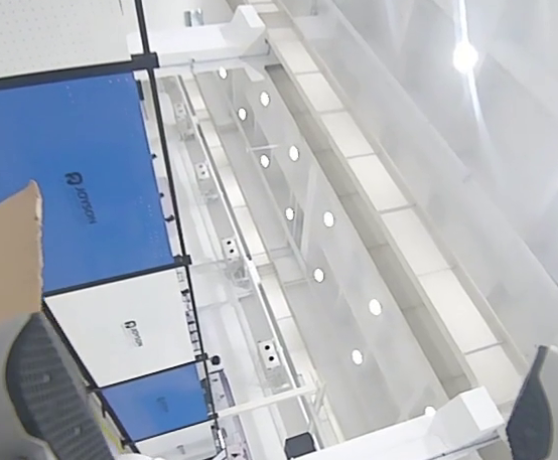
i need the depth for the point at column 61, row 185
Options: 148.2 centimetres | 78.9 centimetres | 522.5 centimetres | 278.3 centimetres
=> 278.3 centimetres
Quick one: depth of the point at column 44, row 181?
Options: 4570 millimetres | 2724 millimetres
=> 2724 millimetres
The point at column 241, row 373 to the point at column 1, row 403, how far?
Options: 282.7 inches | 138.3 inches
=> 282.7 inches
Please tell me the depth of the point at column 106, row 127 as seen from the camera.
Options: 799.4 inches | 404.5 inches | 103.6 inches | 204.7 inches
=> 103.6 inches
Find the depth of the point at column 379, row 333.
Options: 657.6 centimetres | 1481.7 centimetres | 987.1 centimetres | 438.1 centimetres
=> 657.6 centimetres
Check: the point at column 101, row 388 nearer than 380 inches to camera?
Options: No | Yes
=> Yes
